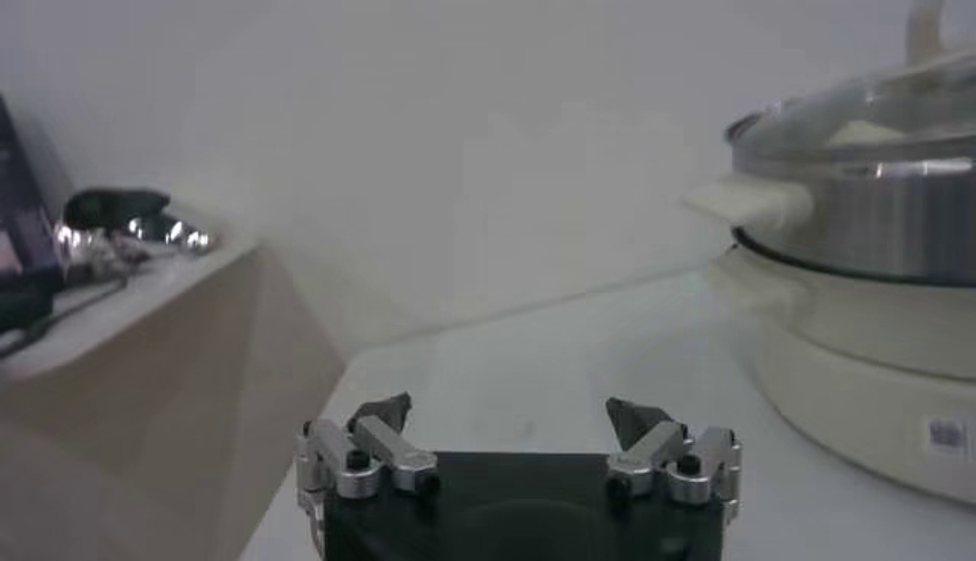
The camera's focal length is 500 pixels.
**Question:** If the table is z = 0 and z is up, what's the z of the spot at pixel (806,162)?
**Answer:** 21.8 cm

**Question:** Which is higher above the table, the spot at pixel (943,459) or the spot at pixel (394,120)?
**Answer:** The spot at pixel (394,120)

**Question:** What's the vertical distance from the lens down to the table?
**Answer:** 30.4 cm

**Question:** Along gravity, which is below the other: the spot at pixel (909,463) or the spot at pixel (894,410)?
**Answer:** The spot at pixel (909,463)

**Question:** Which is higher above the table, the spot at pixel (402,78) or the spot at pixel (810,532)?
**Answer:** The spot at pixel (402,78)

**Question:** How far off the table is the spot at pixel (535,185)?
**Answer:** 17.0 cm

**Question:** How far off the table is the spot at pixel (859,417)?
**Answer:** 5.1 cm

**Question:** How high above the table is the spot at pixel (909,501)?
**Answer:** 0.0 cm

